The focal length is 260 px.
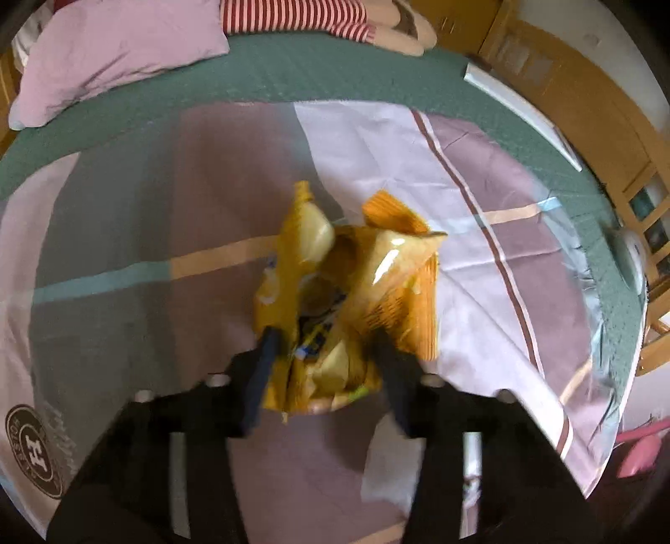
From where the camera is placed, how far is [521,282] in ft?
0.63

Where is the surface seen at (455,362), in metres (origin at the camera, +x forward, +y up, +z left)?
(0.145, -0.061, -0.085)

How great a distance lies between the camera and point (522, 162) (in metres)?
0.33

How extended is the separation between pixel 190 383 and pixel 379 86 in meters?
0.44

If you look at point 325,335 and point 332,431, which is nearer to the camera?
point 325,335

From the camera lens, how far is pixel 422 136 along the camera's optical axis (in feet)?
0.84

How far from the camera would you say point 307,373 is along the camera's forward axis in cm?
9.1

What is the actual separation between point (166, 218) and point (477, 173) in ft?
1.03

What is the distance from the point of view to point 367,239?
91 millimetres

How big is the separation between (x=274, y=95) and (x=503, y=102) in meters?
0.70

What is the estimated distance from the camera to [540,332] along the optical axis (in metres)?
0.17

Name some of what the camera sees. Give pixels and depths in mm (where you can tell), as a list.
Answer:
- striped plush toy (292, 16)
- crumpled yellow snack bag (347, 275): 102 mm
- patchwork bedspread (125, 234): 147 mm
- lilac pillow (109, 55)

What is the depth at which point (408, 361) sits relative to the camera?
0.09 m

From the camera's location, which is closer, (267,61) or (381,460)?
(381,460)

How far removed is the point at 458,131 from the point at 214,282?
13.36 inches

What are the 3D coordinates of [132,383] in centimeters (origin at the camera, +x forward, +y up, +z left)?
(10.8, -6.7, 11.2)

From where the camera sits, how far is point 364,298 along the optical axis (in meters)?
0.09

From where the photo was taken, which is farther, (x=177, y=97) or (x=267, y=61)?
(x=267, y=61)
